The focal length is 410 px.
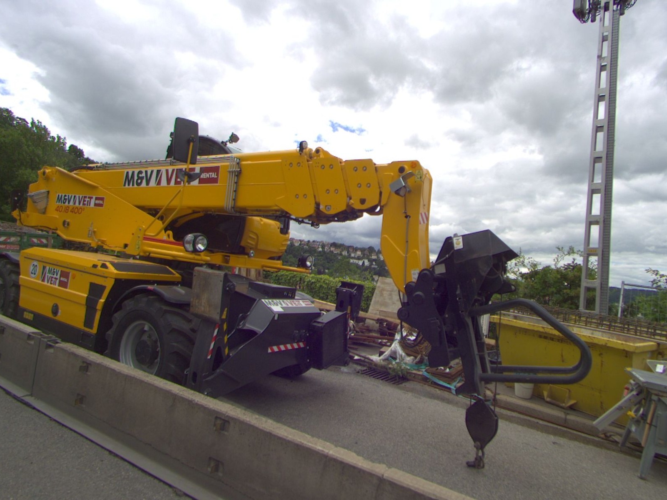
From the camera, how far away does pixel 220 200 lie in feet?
15.9

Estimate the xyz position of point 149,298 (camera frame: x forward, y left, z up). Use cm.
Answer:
(380, 165, -42)

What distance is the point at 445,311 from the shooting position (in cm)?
338

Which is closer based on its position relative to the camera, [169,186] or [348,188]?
[348,188]

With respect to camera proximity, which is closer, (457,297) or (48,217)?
(457,297)

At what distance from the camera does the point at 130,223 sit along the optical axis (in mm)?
5482

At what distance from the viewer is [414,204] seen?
3.67 metres

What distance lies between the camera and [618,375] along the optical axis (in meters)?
4.60

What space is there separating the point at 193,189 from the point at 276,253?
1.43m

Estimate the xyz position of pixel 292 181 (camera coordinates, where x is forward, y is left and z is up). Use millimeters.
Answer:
(4310, 412, 687)

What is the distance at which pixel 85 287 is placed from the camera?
433 centimetres

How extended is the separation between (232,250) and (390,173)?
2.42 m

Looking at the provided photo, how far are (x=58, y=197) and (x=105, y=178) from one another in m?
0.95

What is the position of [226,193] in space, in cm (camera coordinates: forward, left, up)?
(476, 120, 61)

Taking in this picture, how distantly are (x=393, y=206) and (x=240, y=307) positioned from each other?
1.86 meters

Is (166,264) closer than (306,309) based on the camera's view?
No

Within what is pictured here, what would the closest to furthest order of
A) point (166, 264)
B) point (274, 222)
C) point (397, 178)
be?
point (397, 178) → point (166, 264) → point (274, 222)

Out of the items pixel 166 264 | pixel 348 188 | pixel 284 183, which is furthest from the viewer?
pixel 166 264

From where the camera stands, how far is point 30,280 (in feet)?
16.3

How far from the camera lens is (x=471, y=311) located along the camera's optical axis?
10.4 ft

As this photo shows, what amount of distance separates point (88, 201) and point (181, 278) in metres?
2.38

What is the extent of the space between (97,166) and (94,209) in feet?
2.91

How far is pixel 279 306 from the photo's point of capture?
418cm
